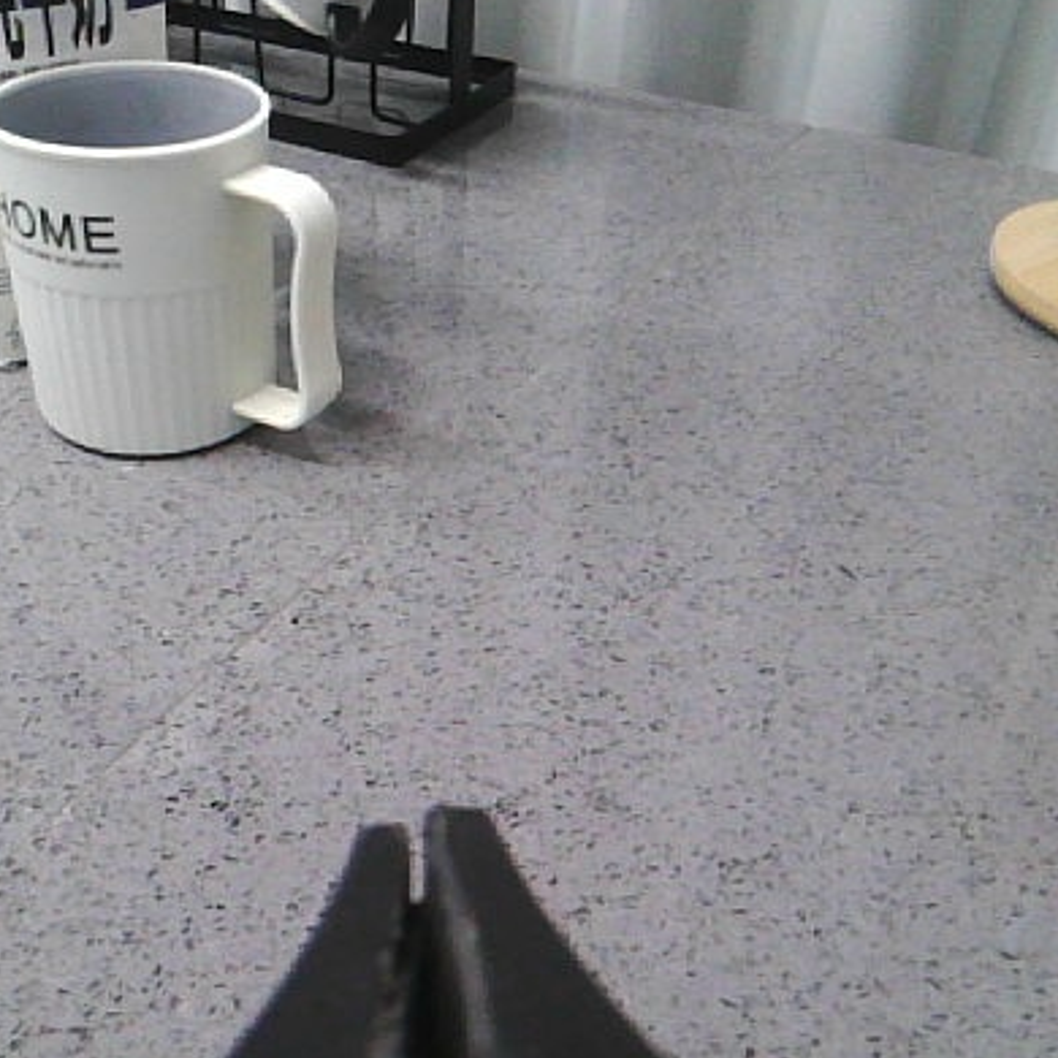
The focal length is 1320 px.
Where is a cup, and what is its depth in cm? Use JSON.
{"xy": [142, 196], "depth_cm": 34.0}
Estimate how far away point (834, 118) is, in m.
0.660
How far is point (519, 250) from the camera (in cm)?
52.4
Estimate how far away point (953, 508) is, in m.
0.381
